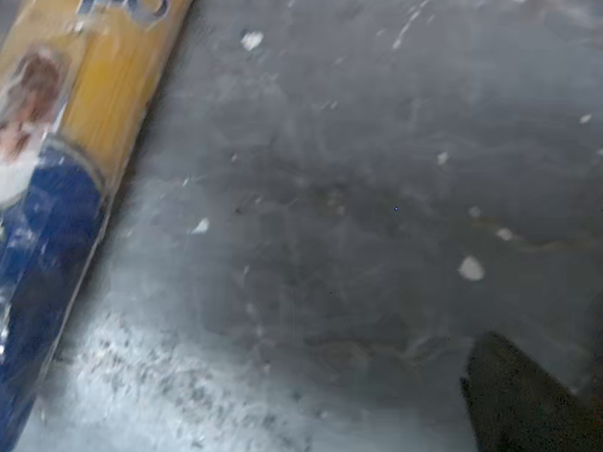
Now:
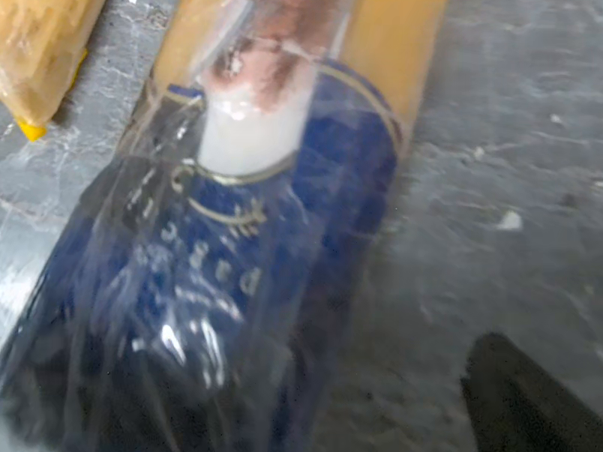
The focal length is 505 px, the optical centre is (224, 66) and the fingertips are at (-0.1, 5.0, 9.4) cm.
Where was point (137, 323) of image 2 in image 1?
out of view
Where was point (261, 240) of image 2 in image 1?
out of view
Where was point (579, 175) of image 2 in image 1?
[246, 194]
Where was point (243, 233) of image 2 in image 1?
out of view
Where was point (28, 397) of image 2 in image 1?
out of view
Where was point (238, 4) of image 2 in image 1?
[3, 100]
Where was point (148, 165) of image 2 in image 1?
out of view
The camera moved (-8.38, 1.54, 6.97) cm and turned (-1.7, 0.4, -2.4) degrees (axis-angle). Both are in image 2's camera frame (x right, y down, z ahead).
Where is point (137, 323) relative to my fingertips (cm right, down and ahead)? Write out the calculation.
Match in image 1: out of view, so can't triangulate
Depth ≈ 9.7 cm
Right of the camera ≈ -1.7 cm
Down from the camera ≈ 4.6 cm
From the fingertips = (right, down, depth) − fingertips = (-1.7, 4.6, 9.7) − (-0.1, 5.0, 9.4) = (-1.6, -0.4, 0.3) cm
Between the fingers? yes
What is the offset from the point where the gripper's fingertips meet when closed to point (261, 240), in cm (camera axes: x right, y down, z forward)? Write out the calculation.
Match in image 1: out of view, so can't triangulate
Depth ≈ 9.8 cm
Right of the camera ≈ 0.7 cm
Down from the camera ≈ 3.2 cm
From the fingertips = (right, down, depth) − fingertips = (0.7, 3.2, 9.8) − (-0.1, 5.0, 9.4) = (0.8, -1.8, 0.4) cm
Between the fingers? maybe
